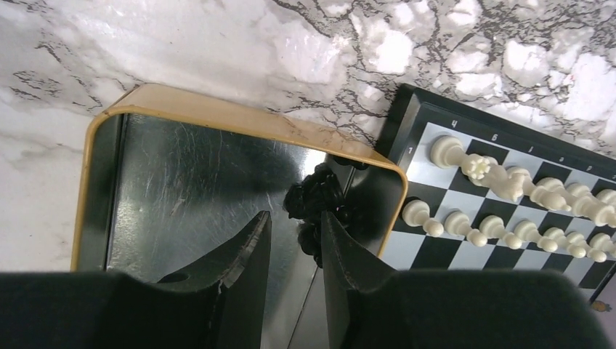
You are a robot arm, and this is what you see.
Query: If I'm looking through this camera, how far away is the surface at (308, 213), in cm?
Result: 16.3
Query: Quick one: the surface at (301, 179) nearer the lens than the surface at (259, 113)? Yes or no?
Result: No.
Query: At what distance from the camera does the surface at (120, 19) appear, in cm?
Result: 12.1
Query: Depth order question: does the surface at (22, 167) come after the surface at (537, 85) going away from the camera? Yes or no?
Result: No.
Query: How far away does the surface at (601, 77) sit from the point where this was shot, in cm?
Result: 20.6
